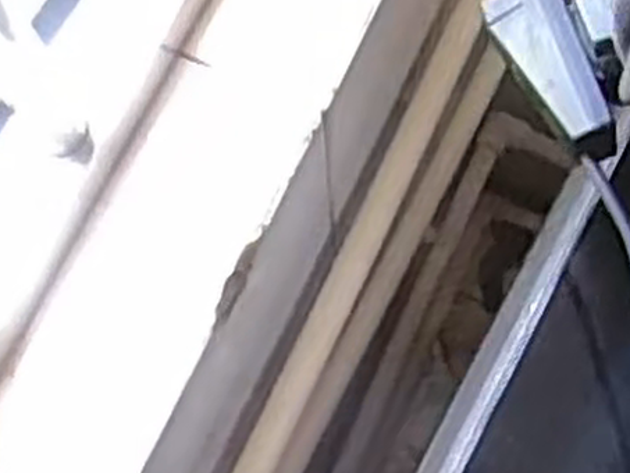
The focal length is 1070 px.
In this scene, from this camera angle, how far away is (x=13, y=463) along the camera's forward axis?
0.433 meters

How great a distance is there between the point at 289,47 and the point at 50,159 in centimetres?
11.8

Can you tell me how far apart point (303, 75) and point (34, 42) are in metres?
0.115

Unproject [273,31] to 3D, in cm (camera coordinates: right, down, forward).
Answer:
(-1.8, -9.3, 49.0)

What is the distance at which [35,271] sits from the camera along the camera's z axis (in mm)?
442

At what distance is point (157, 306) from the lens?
448 millimetres

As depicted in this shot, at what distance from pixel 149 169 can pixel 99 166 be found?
21mm

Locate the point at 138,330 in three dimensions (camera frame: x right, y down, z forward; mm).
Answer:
(-72, 39, 445)

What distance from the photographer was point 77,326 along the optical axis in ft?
1.461

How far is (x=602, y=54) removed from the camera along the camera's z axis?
1.207ft

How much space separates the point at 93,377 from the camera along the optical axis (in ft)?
1.446

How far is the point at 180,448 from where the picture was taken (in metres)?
0.542

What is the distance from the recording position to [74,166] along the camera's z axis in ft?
1.467

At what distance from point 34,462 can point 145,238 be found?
0.328 feet

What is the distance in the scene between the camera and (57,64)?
45.2cm

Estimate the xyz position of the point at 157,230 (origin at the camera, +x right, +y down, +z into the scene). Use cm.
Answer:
(-6.5, -0.2, 45.5)
